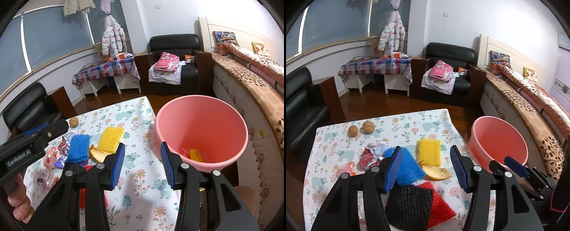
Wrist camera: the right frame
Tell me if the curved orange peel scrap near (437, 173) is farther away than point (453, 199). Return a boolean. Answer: true
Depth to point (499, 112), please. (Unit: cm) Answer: Somewhere near 81.3cm.
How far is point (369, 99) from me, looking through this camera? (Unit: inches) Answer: Roughly 55.9in.
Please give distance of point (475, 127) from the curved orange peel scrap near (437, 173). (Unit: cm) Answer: roughly 18.8cm
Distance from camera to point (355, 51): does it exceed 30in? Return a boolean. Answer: true
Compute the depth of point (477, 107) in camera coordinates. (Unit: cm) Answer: Around 134.4cm.
